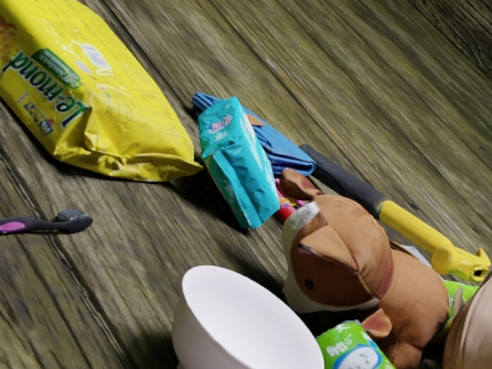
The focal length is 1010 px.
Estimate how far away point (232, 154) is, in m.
0.983
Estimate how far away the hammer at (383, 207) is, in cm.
117.1
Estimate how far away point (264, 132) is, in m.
1.149
